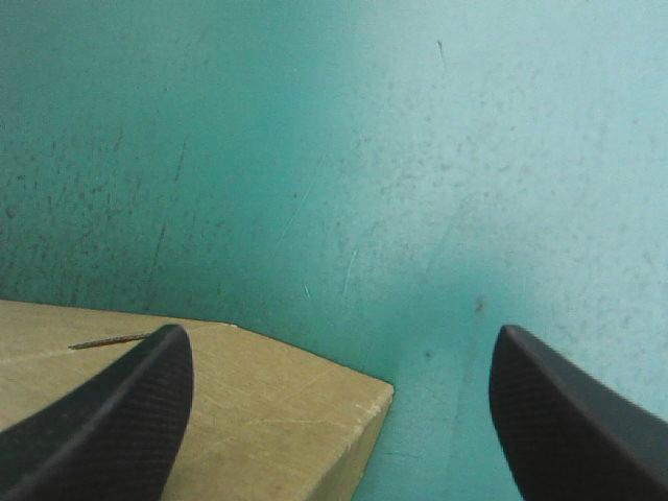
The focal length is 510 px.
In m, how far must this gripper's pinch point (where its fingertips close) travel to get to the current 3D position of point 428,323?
0.163

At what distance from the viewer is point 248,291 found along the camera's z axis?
1.002 feet

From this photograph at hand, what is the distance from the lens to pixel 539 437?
0.318 feet

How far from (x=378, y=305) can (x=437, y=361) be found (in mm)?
43

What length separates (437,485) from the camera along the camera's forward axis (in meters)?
0.270

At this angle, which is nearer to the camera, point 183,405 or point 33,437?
point 33,437

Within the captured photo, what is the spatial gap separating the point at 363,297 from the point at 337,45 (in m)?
0.147

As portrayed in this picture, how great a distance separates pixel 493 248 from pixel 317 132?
119 millimetres

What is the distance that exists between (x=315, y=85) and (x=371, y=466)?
0.216m

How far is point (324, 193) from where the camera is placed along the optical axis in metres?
0.298

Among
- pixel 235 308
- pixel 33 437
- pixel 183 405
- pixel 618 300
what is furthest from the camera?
pixel 235 308

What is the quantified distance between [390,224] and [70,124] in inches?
8.88

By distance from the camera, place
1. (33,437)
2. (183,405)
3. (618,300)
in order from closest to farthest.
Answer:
(33,437), (183,405), (618,300)

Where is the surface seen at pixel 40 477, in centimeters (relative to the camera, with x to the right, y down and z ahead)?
(-3.6, 3.1, 6.4)

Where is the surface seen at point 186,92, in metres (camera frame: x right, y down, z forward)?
(-0.092, -0.084, 0.327)

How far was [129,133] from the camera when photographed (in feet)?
1.097

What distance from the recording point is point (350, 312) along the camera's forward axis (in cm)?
28.8

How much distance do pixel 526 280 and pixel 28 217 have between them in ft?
1.037

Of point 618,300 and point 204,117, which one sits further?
point 204,117

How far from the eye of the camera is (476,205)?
0.900 ft

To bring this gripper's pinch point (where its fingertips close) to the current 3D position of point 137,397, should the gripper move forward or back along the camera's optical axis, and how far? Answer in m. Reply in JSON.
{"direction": "back", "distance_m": 0.030}

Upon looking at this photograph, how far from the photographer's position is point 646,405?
0.811ft

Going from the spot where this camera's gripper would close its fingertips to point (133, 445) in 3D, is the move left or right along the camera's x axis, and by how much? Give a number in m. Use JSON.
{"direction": "left", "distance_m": 0.037}

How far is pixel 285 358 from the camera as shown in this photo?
262mm

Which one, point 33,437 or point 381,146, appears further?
point 381,146

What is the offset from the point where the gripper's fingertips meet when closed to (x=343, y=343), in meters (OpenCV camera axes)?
(0.005, 0.034, 0.166)

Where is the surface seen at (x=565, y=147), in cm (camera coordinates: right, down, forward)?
(11.8, -4.0, 26.5)
